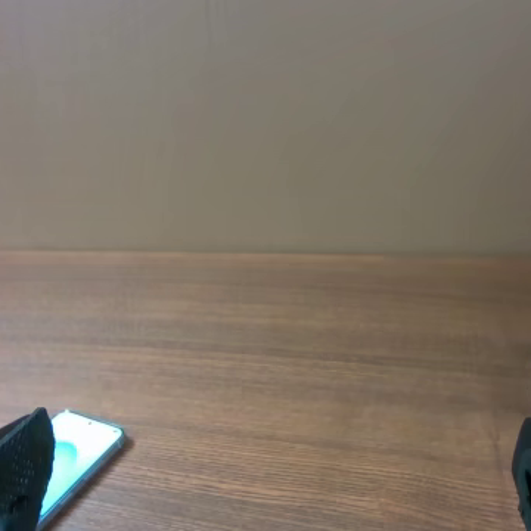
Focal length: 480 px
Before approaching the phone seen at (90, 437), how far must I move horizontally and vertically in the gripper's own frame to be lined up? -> 143 mm left / 189 mm down.
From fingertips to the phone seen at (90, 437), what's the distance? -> About 304 mm.
